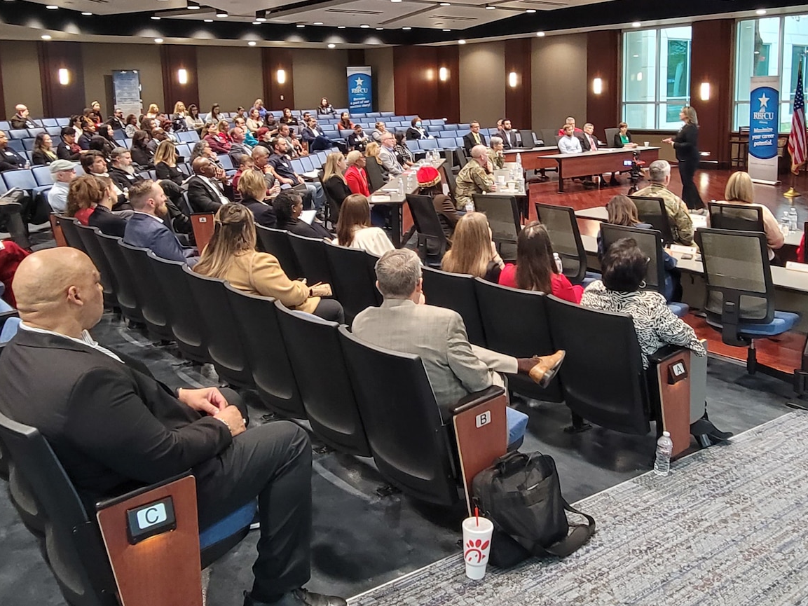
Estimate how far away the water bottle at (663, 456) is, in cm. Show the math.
Endpoints: (667, 430), (661, 476)
Actual size ~ 18.1 cm
Size in pixels = sqrt((667 - 661)**2 + (476 - 430)**2) = 46 px
Focal length ~ 840 px
Distance = focal length * actual size / size in pixels = 840 * 18.1 / 46 = 330.5 cm
